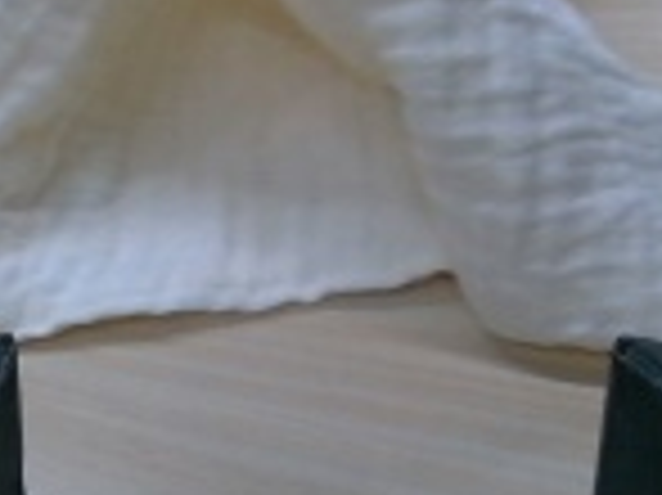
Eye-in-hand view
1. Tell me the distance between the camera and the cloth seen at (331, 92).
Close to 219 mm.
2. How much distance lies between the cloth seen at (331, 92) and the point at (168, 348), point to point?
~70 mm
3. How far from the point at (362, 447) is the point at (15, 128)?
About 97 mm apart.
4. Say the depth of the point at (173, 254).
It's about 206 mm away.
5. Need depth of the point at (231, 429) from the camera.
Around 170 mm.
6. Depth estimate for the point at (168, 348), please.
About 186 mm.
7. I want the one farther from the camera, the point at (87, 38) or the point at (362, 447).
It would be the point at (87, 38).
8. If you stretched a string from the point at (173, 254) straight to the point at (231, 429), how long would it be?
50 mm or so.
